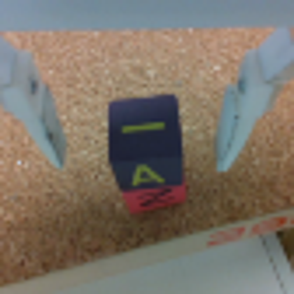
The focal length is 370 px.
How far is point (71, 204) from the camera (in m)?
0.225
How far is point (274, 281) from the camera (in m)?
0.295
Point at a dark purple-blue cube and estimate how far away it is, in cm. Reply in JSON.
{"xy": [148, 148], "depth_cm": 16.9}
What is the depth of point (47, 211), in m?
0.224
